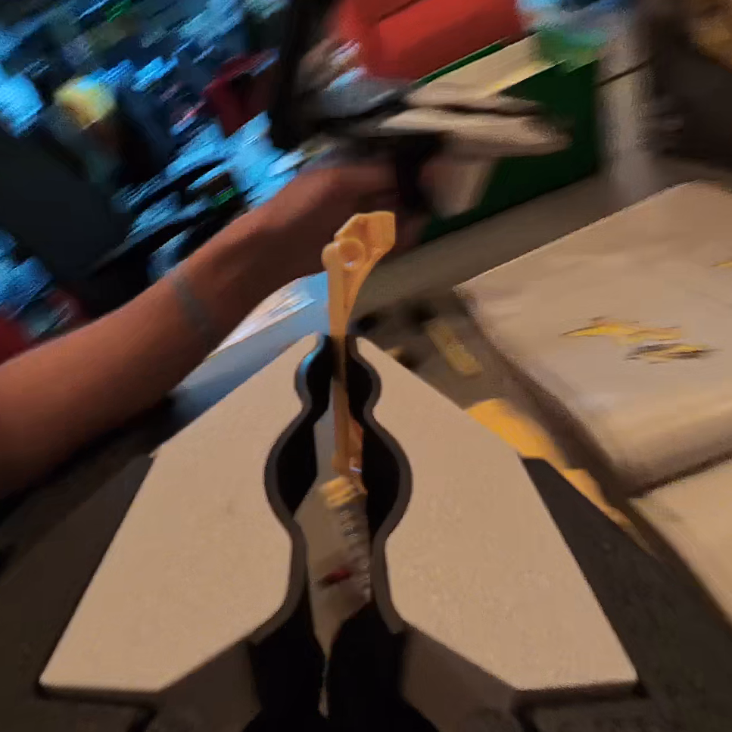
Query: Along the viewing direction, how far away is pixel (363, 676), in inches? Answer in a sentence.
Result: The camera sees pixel (363, 676) at a depth of 9.7 in.
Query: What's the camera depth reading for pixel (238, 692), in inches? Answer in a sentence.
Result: The depth of pixel (238, 692) is 2.6 in.
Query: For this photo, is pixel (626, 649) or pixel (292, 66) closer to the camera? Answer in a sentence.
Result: Between pixel (292, 66) and pixel (626, 649), the nearer to the camera turns out to be pixel (626, 649).
